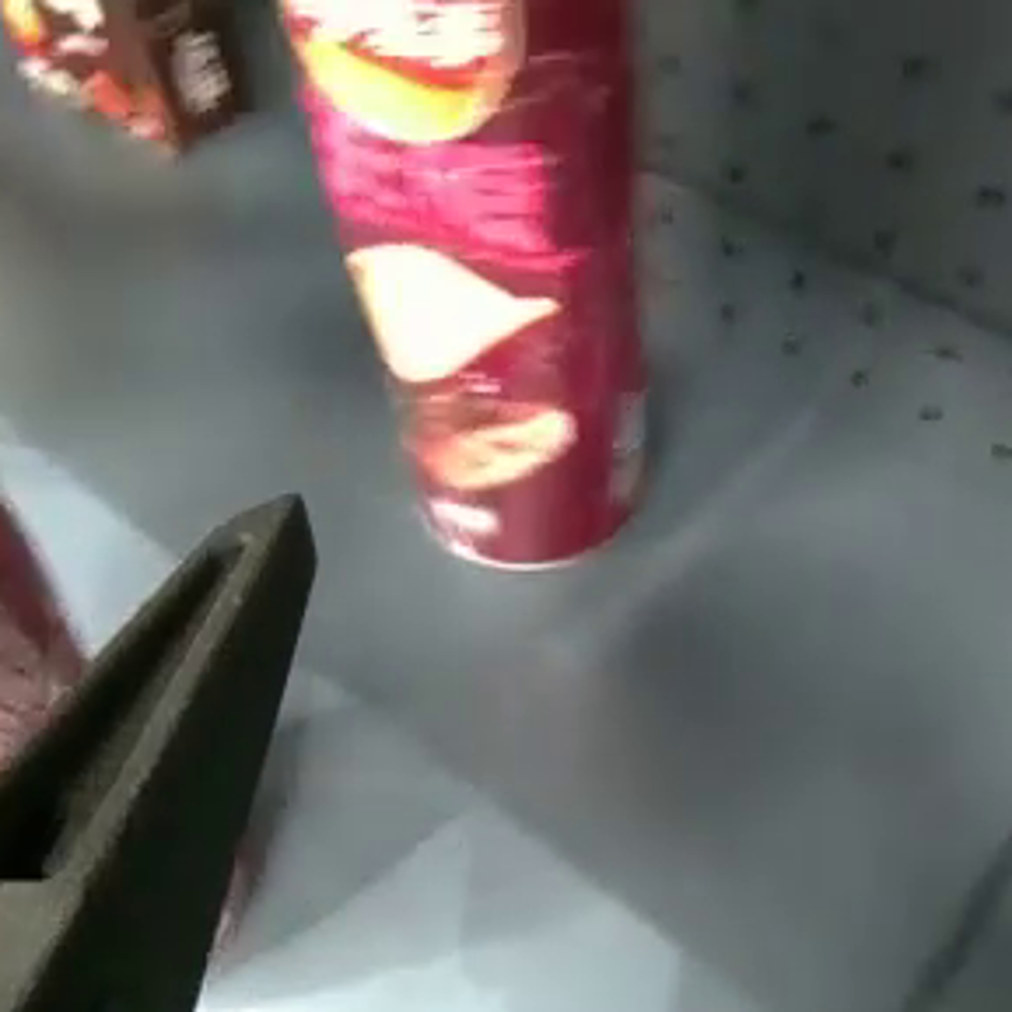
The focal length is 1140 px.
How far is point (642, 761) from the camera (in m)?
0.298
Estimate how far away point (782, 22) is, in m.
0.292
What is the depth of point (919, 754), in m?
0.300
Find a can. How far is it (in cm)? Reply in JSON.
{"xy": [460, 36], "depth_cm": 20.0}
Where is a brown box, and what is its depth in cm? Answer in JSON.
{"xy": [110, 12], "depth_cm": 41.3}
